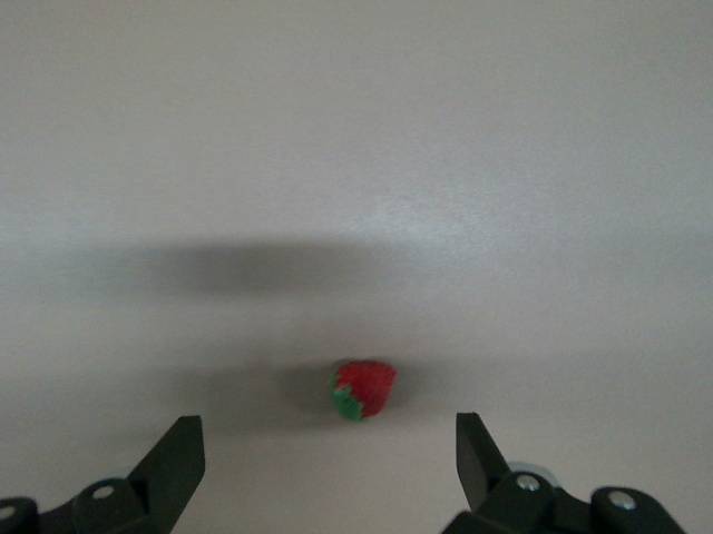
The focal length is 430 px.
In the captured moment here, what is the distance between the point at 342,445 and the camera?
238 mm

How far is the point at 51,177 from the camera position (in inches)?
8.95

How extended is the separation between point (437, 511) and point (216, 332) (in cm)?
15.9

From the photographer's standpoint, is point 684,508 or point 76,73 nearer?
point 76,73

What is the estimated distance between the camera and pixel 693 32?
233 millimetres

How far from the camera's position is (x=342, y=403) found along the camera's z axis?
21.5 cm

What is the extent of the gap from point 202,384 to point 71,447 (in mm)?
80

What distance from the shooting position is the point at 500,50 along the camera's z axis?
230 millimetres

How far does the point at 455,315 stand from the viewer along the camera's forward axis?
23.7cm

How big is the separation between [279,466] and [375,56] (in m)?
0.23

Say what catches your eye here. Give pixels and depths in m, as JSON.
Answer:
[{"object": "strawberry", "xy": [364, 389], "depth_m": 0.218}]

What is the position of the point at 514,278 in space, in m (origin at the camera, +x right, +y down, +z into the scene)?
(0.085, 0.005, 0.237)

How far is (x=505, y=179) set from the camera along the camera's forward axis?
23.4cm

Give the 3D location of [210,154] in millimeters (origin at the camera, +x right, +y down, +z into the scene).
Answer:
(-80, -61, 229)

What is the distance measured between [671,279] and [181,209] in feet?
0.90

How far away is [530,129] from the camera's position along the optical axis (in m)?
0.23
